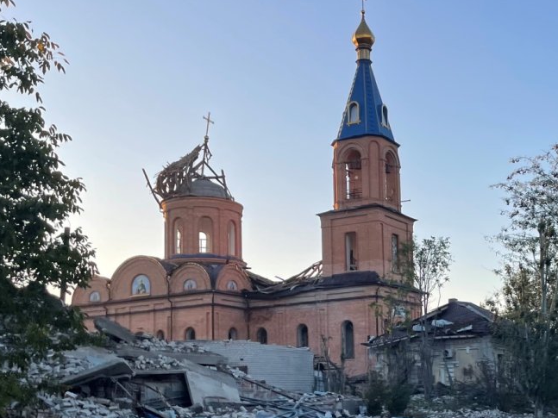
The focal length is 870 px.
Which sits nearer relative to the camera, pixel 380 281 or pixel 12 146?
pixel 12 146

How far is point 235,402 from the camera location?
20.7 metres

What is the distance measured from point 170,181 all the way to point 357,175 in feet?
35.9

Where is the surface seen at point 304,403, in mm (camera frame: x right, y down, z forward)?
(617, 4807, 21533)

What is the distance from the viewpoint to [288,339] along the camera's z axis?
3856 cm

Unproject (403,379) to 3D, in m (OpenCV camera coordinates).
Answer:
(3.57, 4.91, 25.14)

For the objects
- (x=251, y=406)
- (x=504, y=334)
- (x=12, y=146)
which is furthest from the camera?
(x=504, y=334)

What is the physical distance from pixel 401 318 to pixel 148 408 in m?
19.2

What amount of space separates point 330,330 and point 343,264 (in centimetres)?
297

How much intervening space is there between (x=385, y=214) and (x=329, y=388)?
9.29 meters

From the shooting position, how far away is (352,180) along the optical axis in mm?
38739

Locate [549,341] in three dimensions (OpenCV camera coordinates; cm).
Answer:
(735, 360, 2373)

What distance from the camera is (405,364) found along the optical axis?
1111 inches

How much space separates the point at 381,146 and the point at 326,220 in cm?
402

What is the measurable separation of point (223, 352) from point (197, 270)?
9705mm

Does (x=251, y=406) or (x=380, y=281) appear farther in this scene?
(x=380, y=281)

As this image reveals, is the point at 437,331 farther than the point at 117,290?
No

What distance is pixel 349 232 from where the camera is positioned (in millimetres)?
37737

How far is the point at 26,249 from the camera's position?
10342mm

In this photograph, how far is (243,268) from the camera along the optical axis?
4224 cm

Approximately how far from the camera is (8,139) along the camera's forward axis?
1049cm

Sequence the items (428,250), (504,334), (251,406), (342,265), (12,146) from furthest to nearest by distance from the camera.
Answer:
(342,265) > (428,250) > (504,334) > (251,406) > (12,146)

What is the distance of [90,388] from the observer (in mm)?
17741
